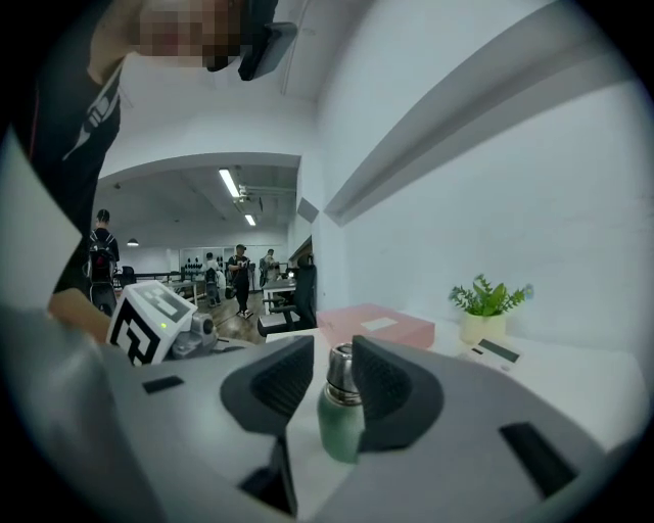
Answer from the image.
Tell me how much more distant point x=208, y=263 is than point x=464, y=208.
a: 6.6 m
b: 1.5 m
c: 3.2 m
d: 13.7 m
c: 3.2 m
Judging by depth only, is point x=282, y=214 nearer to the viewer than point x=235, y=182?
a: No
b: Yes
a: No
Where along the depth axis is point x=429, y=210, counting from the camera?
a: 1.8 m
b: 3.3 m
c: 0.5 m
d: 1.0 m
c: 0.5 m
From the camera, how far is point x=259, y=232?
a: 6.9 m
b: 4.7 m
b: 4.7 m
